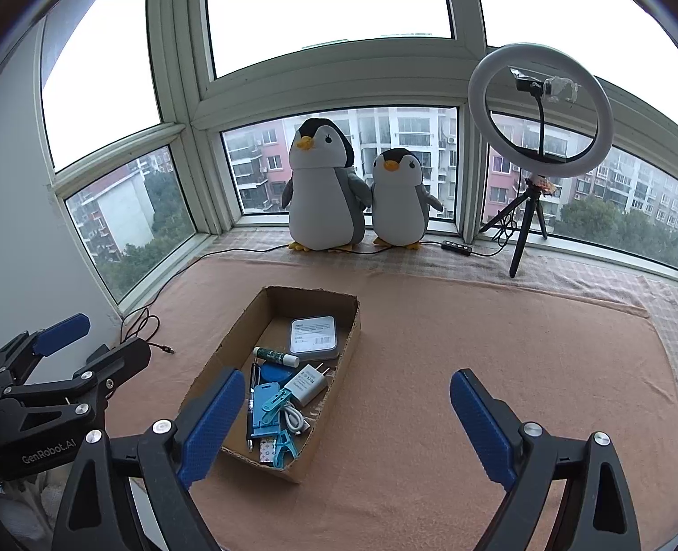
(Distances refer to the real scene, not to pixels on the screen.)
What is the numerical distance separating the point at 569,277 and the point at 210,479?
2.466 ft

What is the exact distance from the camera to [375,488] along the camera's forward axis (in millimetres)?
232

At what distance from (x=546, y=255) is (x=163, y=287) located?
0.96 meters

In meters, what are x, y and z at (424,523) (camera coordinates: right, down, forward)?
(0.088, 0.256, 0.188)

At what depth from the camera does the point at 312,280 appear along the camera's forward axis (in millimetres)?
551

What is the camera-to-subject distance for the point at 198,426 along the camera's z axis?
70mm

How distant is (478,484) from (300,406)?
243mm

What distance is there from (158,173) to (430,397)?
829mm

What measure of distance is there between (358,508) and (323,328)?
0.825 feet

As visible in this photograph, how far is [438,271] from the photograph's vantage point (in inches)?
20.80

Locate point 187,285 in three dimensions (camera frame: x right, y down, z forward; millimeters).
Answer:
(-374, 19, 606)

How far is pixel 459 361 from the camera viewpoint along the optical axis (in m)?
0.35

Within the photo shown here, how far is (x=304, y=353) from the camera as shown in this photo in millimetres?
367

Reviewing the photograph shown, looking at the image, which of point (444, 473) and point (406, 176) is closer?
point (444, 473)

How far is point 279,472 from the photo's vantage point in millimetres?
214

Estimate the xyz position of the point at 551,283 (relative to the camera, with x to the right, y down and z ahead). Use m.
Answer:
(0.442, 0.008, 0.450)

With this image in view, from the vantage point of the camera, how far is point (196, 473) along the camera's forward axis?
60mm

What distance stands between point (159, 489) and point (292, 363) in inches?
12.70

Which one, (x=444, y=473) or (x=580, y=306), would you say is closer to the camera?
(x=444, y=473)

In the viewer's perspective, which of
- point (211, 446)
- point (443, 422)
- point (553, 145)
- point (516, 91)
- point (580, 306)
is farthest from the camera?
point (553, 145)

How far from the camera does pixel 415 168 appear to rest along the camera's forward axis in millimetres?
499

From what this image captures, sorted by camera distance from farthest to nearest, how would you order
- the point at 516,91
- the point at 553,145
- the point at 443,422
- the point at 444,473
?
the point at 553,145 > the point at 516,91 > the point at 443,422 > the point at 444,473

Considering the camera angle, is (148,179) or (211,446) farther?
(148,179)
